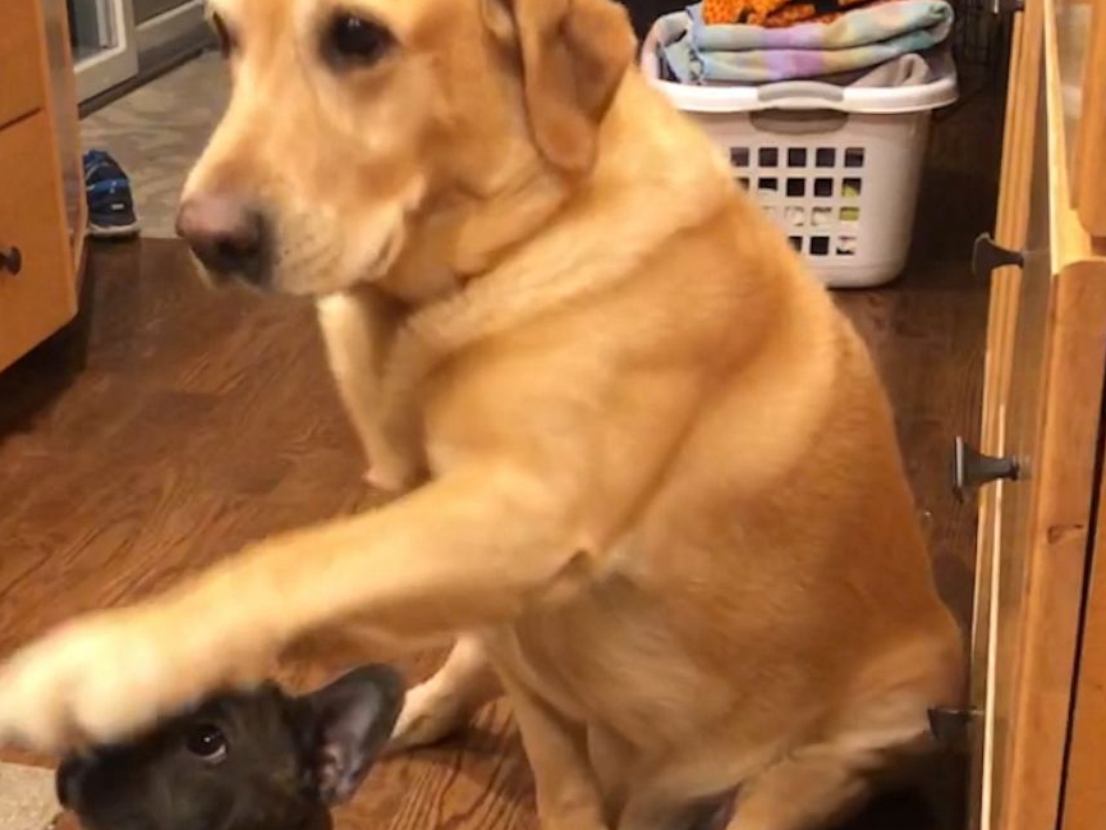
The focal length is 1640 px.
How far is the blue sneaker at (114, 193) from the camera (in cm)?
306.8
